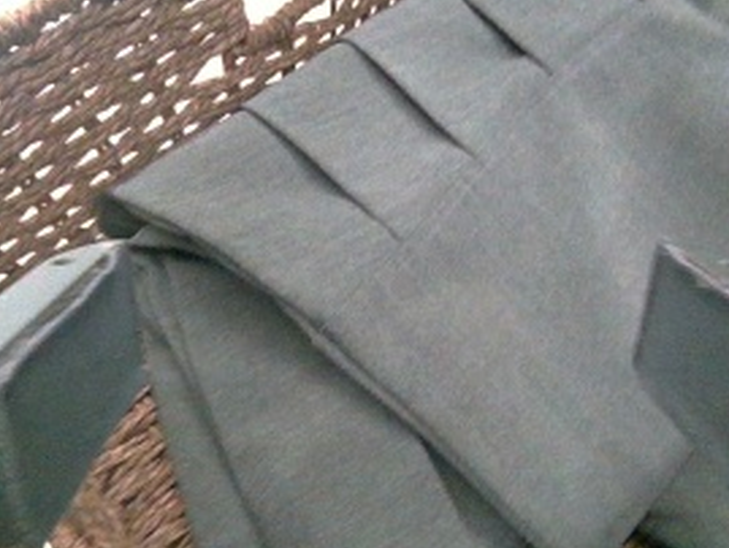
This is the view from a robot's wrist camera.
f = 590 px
The z-distance from the camera to the point at [686, 354] is nine centimetres.
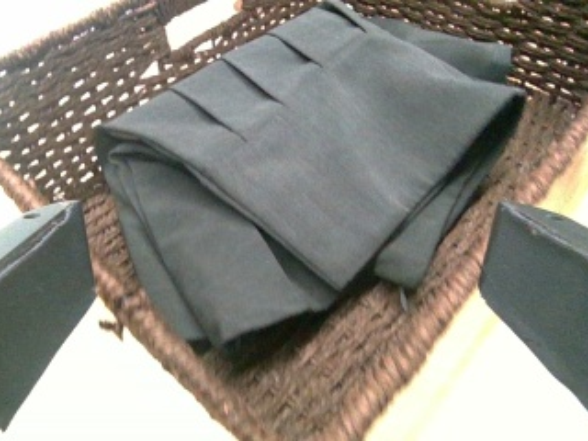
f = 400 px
The z-distance from the camera to the basket seen at [10, 138] is twenty-four centimetres.
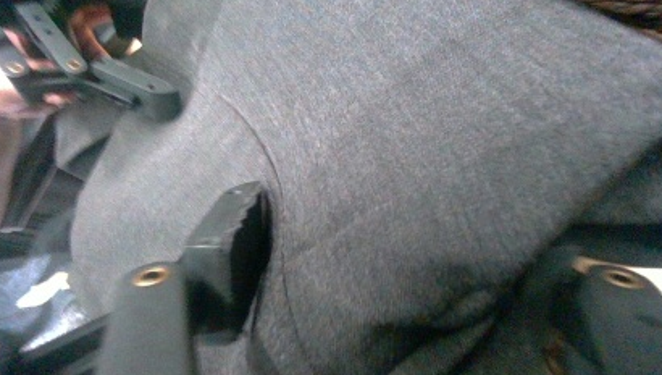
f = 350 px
The z-distance from the camera to the point at [614, 149] is seven centimetres.
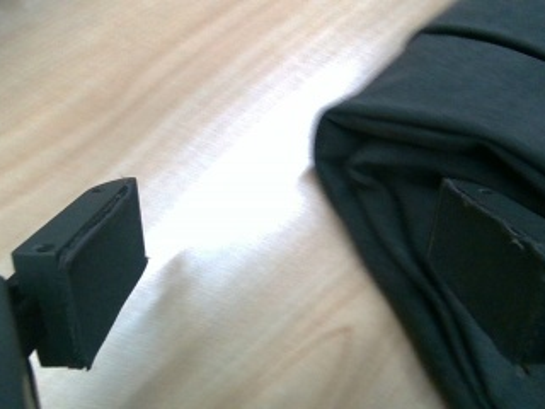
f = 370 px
The z-distance from the camera to the point at [389, 377] is twelve centimetres.
